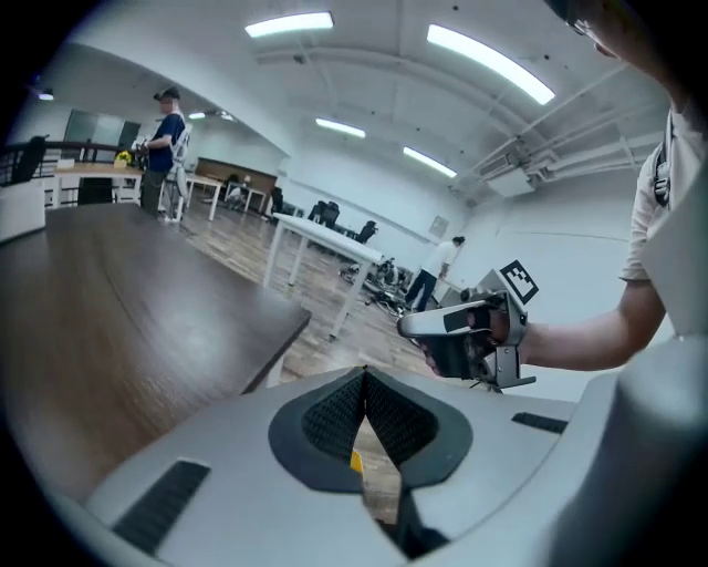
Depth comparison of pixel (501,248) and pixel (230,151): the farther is pixel (230,151).
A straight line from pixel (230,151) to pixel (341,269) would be 6.30 m long.
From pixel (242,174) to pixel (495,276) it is 7.17 m.
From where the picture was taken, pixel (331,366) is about 1.14 m away.
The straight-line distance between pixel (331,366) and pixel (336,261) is 2.94 m.
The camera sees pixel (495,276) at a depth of 0.18 m.
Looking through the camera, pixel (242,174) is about 4.46 m away.
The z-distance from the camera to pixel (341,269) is 3.28 m.
